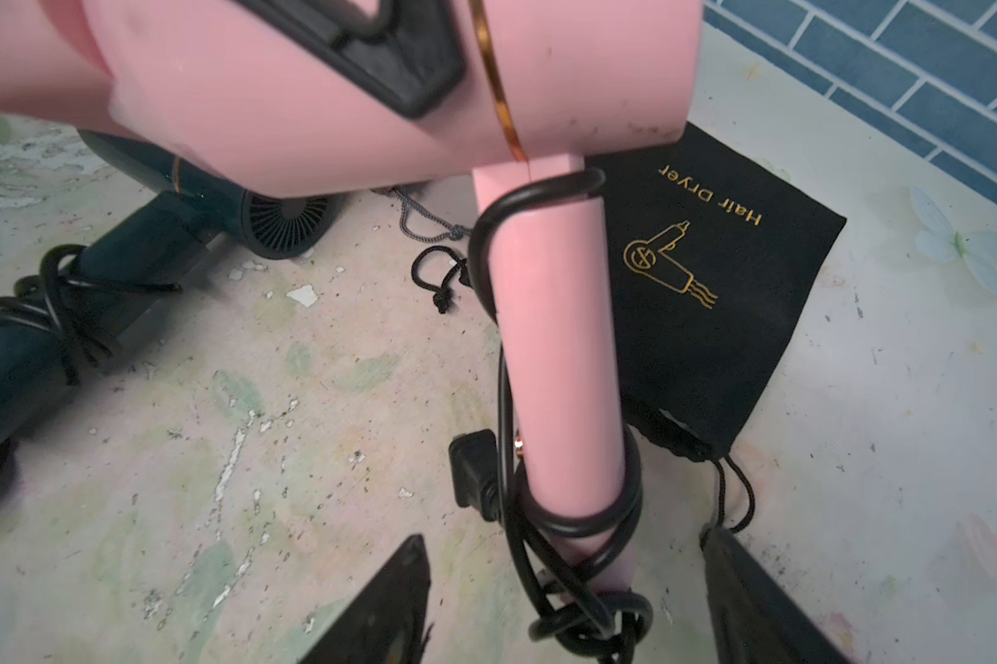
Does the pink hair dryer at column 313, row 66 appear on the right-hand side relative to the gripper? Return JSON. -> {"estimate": false}
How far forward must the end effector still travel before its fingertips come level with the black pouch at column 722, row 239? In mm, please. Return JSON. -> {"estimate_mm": 251}
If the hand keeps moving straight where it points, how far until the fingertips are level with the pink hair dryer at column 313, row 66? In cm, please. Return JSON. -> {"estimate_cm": 2.8}
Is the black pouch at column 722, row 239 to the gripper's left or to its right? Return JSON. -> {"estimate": "right"}
